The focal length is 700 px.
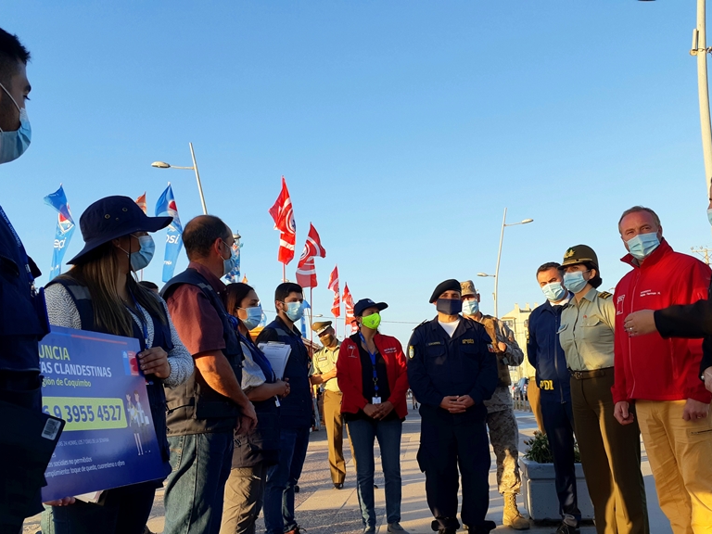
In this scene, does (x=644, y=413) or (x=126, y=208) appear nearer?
(x=126, y=208)

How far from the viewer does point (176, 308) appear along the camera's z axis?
12.8ft

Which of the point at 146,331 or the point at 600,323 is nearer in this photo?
the point at 146,331

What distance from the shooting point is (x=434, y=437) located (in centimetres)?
670

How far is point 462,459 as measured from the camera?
6.56 m

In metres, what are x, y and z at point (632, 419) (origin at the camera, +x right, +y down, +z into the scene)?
(1.94, 1.07, 4.87)

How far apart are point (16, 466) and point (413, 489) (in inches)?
330

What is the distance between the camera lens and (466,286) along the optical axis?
28.3 feet

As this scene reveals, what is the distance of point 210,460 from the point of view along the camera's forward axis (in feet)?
11.7

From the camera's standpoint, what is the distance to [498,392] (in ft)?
25.7

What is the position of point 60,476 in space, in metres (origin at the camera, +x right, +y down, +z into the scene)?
(-1.03, 0.73, 2.43)

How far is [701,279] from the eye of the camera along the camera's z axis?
4595mm

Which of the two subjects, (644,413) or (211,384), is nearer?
(211,384)

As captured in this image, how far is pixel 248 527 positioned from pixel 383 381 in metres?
3.19

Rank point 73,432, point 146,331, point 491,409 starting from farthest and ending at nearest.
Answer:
point 491,409
point 146,331
point 73,432

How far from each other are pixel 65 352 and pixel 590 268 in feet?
15.6

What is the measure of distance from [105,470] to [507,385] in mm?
6071

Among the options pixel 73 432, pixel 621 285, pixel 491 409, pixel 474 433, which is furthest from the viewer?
pixel 491 409

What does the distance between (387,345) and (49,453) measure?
6181 millimetres

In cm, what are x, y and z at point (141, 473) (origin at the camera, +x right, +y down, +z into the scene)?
(-88, 84, 284)

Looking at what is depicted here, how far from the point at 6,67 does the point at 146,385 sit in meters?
1.48

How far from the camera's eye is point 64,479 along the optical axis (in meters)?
2.44

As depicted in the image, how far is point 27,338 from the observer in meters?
1.86
